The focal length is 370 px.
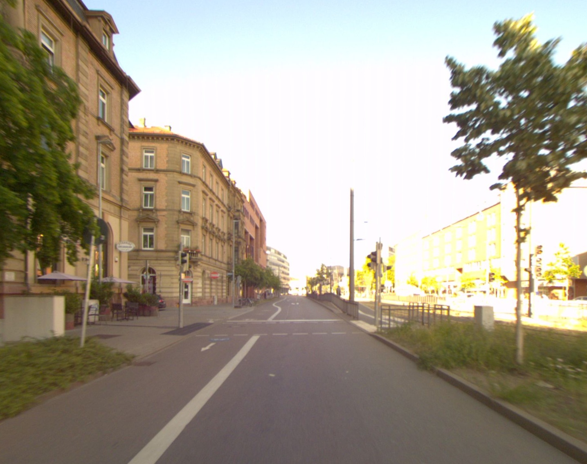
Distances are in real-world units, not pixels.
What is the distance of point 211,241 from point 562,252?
4045cm

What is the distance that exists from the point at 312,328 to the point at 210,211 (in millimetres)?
28835

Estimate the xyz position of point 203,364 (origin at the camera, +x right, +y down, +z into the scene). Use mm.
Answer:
(-2100, 3059, 8256)

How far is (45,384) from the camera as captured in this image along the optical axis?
5667mm

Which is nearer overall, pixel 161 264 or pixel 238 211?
pixel 161 264

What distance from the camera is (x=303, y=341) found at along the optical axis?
11.7 m

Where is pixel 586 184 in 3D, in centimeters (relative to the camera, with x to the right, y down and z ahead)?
(3921, -602, 5141)

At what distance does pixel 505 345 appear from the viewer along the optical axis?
7698 millimetres

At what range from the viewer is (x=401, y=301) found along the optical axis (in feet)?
148

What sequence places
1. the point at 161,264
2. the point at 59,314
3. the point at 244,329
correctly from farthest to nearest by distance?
1. the point at 161,264
2. the point at 244,329
3. the point at 59,314

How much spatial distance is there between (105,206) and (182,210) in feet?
52.6

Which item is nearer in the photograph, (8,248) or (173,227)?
(8,248)

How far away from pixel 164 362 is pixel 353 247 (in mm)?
15717

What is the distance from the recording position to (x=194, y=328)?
16.1 m

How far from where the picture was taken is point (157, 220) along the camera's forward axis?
115 feet

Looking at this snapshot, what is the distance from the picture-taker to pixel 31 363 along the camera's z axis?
239 inches

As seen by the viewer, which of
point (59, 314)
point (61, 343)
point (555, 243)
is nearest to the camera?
point (61, 343)

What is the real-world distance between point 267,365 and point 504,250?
213 feet

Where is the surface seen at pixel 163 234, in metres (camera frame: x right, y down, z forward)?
(-12.12, 0.40, 35.07)

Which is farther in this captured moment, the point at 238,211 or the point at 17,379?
the point at 238,211

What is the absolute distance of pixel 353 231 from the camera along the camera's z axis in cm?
2290

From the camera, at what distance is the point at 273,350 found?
33.1ft

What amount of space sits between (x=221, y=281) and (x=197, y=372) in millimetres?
39255
